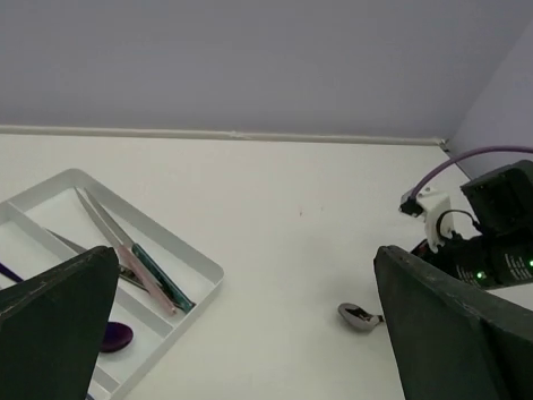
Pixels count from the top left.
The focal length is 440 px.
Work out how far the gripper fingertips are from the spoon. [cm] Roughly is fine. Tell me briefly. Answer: About 45 cm straight-line.
